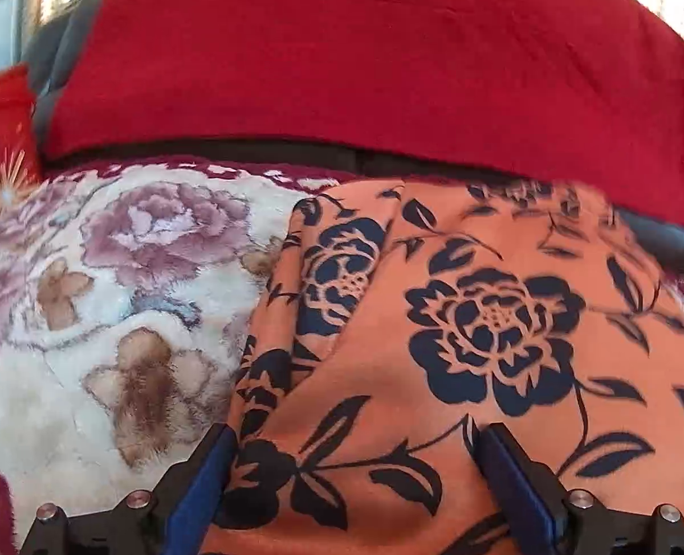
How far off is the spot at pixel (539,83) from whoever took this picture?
The spot at pixel (539,83) sits about 35.7 centimetres away.
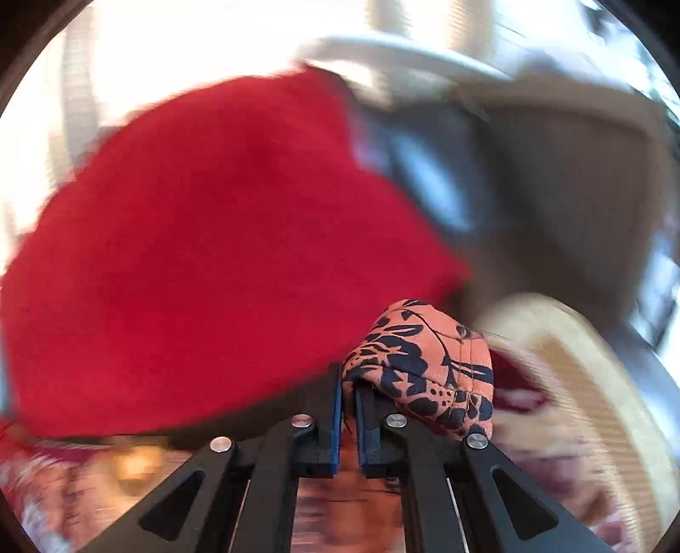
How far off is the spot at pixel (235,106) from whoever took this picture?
The spot at pixel (235,106) sits about 27.1 centimetres away.
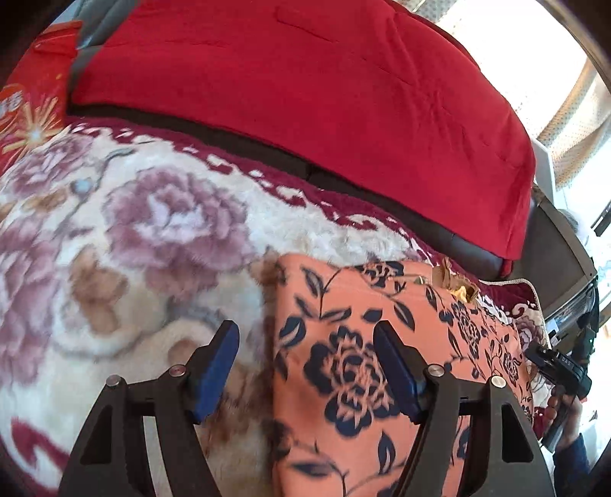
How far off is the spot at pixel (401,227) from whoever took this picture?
The spot at pixel (401,227) sits about 33.1 centimetres away.
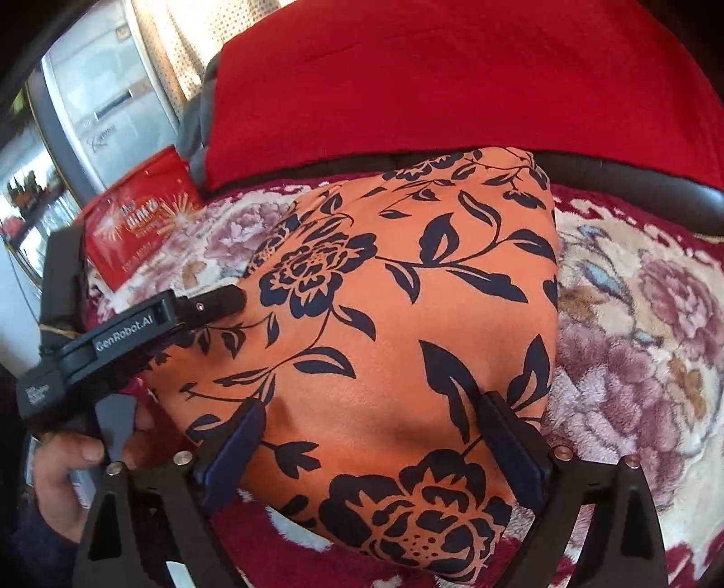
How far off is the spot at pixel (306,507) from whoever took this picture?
The spot at pixel (306,507) sits about 9.6 centimetres away.
